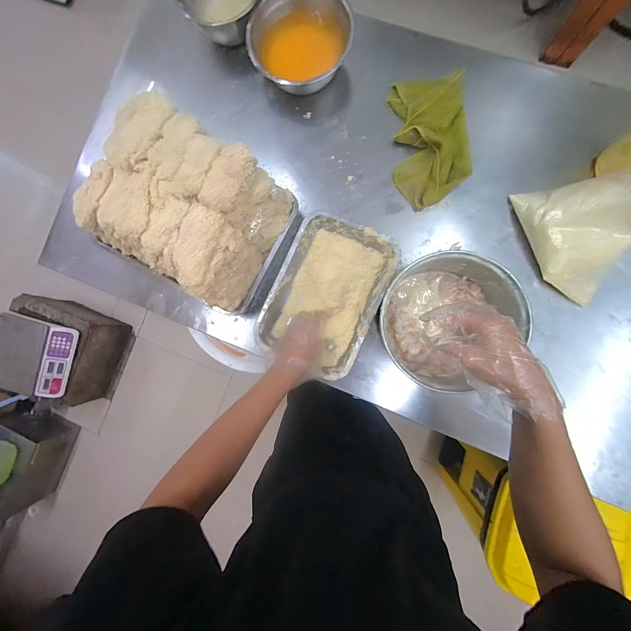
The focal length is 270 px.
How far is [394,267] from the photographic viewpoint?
0.53 meters

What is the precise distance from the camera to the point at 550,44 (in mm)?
1379

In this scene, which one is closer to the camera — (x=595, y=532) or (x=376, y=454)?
(x=595, y=532)

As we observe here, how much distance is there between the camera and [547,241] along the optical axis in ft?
1.67

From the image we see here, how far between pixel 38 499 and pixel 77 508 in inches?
8.02

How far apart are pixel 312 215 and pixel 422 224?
0.23m

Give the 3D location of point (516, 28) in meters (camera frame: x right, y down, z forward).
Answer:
(1.059, -1.513, 1.405)

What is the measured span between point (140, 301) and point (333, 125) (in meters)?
0.59

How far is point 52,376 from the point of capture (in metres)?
1.25

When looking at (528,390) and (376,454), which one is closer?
(528,390)

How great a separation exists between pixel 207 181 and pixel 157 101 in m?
0.17

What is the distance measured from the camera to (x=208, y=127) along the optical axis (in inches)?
23.92

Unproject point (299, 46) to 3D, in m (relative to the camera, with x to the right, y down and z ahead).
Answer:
(-0.034, -0.574, 0.568)

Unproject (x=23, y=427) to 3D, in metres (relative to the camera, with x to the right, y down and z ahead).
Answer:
(-1.570, 0.603, 1.433)

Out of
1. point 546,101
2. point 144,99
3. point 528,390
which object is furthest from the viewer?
point 546,101

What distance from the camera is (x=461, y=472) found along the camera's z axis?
120.3 cm

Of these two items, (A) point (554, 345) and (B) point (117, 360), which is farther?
(B) point (117, 360)

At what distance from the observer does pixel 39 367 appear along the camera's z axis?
1.24 m

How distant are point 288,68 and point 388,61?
25.2cm

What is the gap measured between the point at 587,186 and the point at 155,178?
76.9 cm

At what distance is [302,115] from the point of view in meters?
0.60

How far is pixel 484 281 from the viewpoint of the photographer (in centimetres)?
48.0

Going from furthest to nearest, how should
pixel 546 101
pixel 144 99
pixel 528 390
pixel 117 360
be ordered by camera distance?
pixel 117 360 → pixel 546 101 → pixel 144 99 → pixel 528 390
